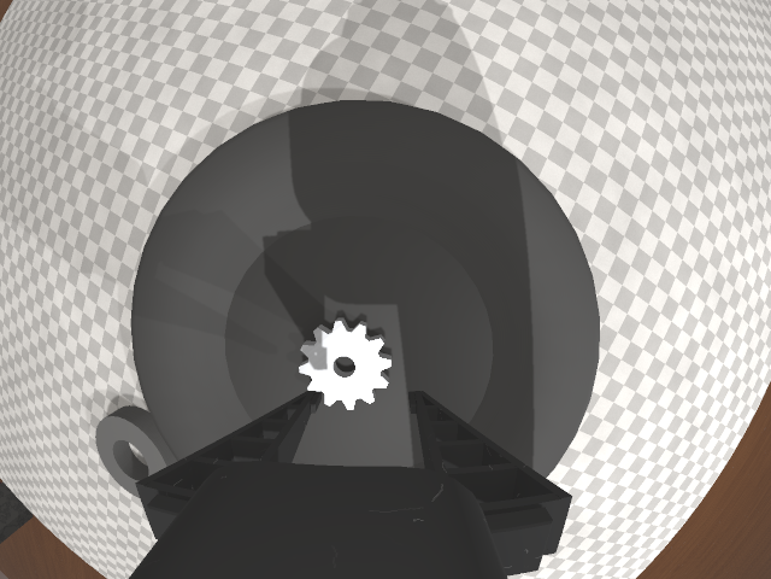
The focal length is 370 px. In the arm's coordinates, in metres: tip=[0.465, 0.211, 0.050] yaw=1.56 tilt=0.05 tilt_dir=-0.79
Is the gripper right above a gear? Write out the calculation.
Gear: at (337, 378)
Where the gripper would land: (367, 382)
Error right in the picture ≈ -0.015 m
Error up in the picture ≈ 0.002 m
Picture right, in the arm's axes = (cos(yaw), sin(yaw)) = (cos(1.56), sin(1.56)) = (0.011, 1.000)
Picture up, in the arm's axes = (-sin(yaw), cos(yaw)) = (-1.000, 0.011)
Move = error right * picture right + error up * picture up = -0.015 * (0.011, 1.000) + 0.002 * (-1.000, 0.011) = (-0.002, -0.015) m
Goal = tip + move = (0.465, 0.211) + (-0.002, -0.015) = (0.463, 0.196) m
Length of the move = sqrt((-0.002)^2 + (-0.015)^2) = 0.015 m
Lined up (within 0.02 m)? 0.015 < 0.02, so yes
